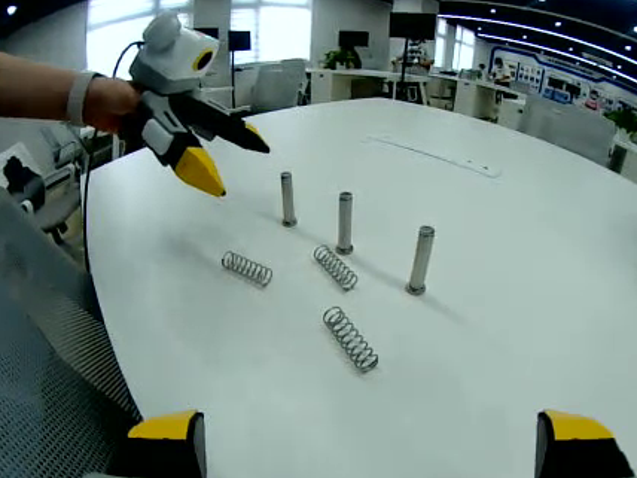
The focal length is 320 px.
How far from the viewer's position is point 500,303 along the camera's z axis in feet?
0.78

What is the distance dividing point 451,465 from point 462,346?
0.305 feet

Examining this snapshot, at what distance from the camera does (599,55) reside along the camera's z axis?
147.95 inches

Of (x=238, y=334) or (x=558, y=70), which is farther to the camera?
(x=558, y=70)

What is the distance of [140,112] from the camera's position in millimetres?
248

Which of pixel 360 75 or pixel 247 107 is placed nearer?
pixel 247 107

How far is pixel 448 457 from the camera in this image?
0.440 ft

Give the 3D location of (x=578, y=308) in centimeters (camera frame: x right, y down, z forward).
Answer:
(24.5, 6.2, 21.9)

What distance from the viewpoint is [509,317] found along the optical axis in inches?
8.70

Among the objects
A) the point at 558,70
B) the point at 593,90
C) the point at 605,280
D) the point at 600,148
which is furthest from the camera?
the point at 558,70

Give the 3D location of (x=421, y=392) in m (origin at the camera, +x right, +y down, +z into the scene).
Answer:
(0.064, 0.097, 0.175)

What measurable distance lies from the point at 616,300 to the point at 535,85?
24.511 feet

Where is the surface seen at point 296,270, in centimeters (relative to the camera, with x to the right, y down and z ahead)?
(-2.0, 2.8, 28.6)

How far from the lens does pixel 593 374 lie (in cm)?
15.7

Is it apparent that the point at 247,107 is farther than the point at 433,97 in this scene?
No

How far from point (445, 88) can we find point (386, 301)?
6389mm

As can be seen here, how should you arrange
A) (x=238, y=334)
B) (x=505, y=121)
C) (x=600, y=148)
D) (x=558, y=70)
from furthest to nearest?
(x=558, y=70) > (x=505, y=121) > (x=600, y=148) > (x=238, y=334)

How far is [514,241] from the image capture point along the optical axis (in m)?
0.32

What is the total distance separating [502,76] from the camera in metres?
5.60

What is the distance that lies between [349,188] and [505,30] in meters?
7.98

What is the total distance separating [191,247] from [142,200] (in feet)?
0.67

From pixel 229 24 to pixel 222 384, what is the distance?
17.410ft

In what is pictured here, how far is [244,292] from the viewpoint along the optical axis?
26.3 centimetres
